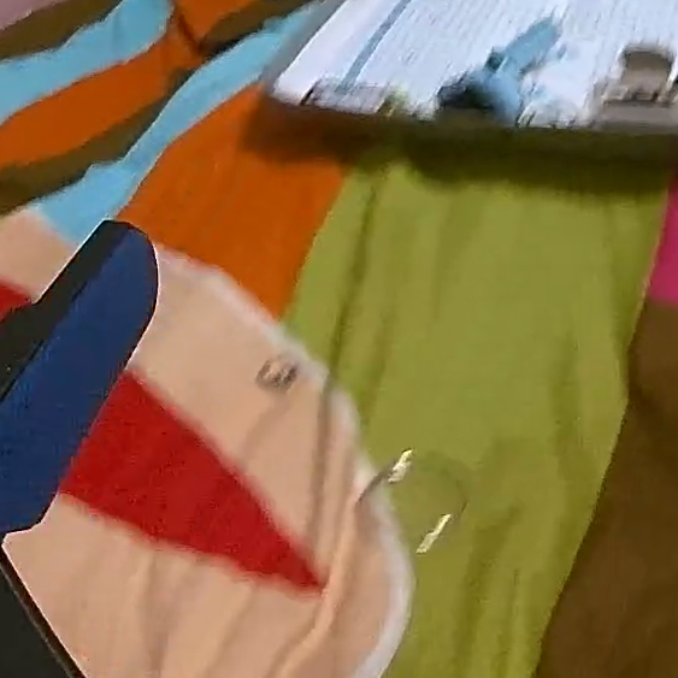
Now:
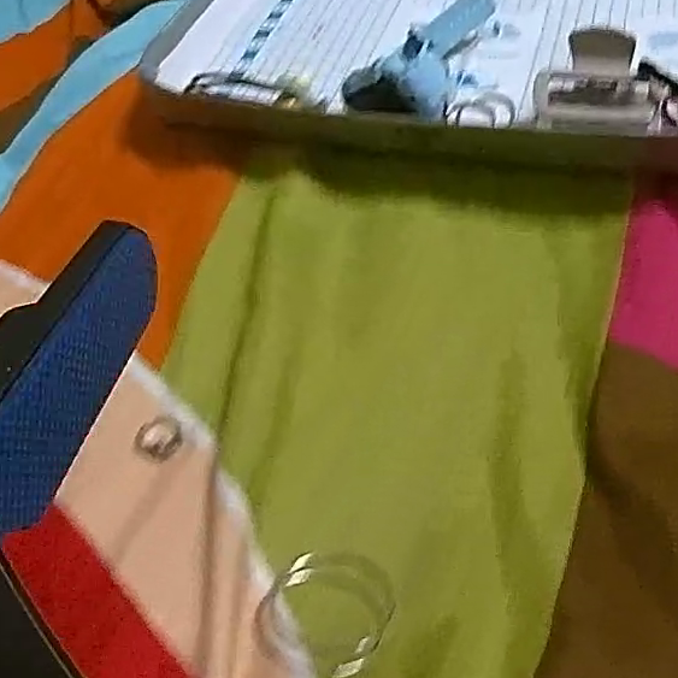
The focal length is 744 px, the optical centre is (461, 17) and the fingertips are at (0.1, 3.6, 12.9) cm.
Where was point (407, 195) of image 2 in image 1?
[489, 182]
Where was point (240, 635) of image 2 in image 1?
[344, 518]
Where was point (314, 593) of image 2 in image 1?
[411, 481]
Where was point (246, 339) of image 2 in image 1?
[353, 296]
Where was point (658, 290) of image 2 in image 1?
out of view
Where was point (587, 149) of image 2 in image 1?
[633, 145]
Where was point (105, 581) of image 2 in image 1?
[231, 480]
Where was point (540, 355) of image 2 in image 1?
[593, 306]
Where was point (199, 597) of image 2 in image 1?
[312, 489]
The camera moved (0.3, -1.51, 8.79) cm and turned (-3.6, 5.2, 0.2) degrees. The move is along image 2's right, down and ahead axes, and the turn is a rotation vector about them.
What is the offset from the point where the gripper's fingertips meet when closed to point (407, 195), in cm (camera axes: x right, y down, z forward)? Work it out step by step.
In image 1: (489, 182)
Lens distortion: small
With the camera's turn undone = (489, 182) rotated by (3.6, -5.2, -0.2) degrees = (422, 134)
Shift in y = 134 - 195 = -61 px
Pixels from centre = 134 - 17 = 117 px
Depth = (focal length * move down - pixels from centre * move ahead) / shift = (744 * (-1.51) - 117 * 8.79) / (-61) = (-1123.44 - 1028.43) / (-61) = -2151.87 / (-61) = 35.3 cm
Right of the camera ≈ -2.6 cm
Down from the camera ≈ 8.6 cm
Offset = (right, down, depth) - fingertips = (-2.6, 8.6, 35.3) - (0.1, 3.6, 12.9) = (-2.7, 5.0, 22.4) cm
Between the fingers? no
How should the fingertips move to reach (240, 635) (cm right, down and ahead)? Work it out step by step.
In image 1: (344, 518)
Lens distortion: too large to triangulate
Estimated depth ≈ 18.0 cm
Right of the camera ≈ -7.6 cm
Down from the camera ≈ 21.2 cm
Offset = (right, down, depth) - fingertips = (-7.6, 21.2, 18.0) - (0.1, 3.6, 12.9) = (-7.7, 17.6, 5.1) cm
Between the fingers? no
